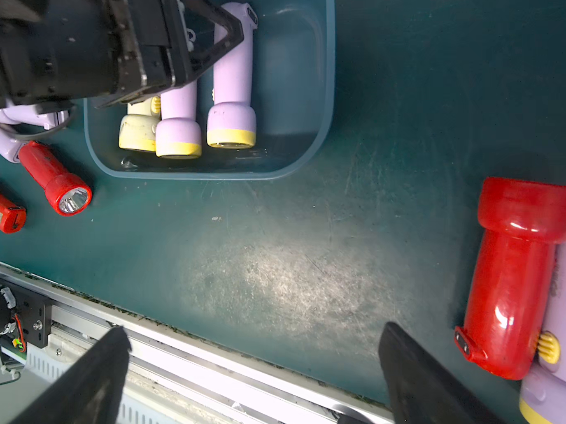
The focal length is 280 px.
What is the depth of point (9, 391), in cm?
46.1
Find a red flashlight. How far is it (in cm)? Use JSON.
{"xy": [517, 275], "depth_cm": 17.4}
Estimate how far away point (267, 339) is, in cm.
28.0
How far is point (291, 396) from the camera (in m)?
0.272
